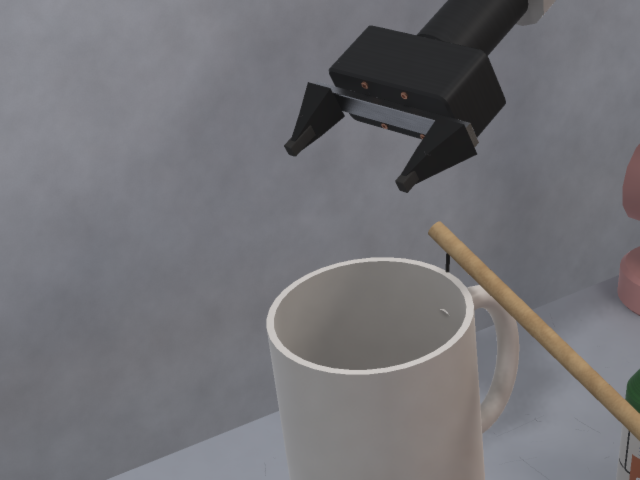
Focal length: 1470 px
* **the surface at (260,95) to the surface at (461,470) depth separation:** 65.9 centimetres
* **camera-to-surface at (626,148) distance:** 159.8 centimetres
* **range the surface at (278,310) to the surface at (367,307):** 5.0 centimetres
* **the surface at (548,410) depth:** 115.8 centimetres
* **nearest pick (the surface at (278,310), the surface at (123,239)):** the surface at (278,310)
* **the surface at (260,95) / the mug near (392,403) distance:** 72.3 centimetres
